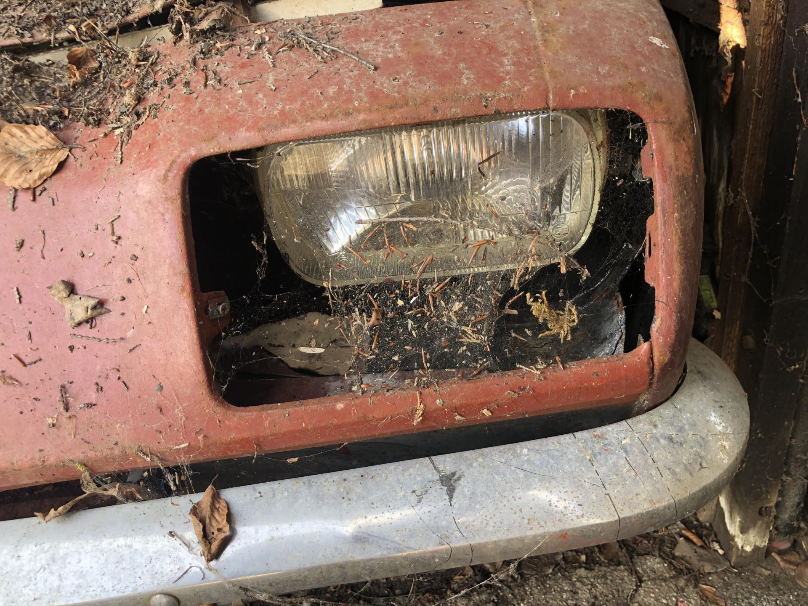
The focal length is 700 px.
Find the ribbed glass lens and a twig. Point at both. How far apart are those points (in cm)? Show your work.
Ribbed glass lens: at (435, 196), depth: about 44.9 cm
Twig: at (335, 50), depth: about 41.4 cm
Difference across the image: about 10.1 cm
Depth difference = 44.9 - 41.4 = 3.5 cm
Straight-line distance = sqrt(difference across the image^2 + depth difference^2) = sqrt(10.1^2 + 3.5^2) = 10.7 cm
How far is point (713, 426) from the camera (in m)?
0.448
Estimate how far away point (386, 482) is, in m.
0.433
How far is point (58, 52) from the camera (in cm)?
44.2
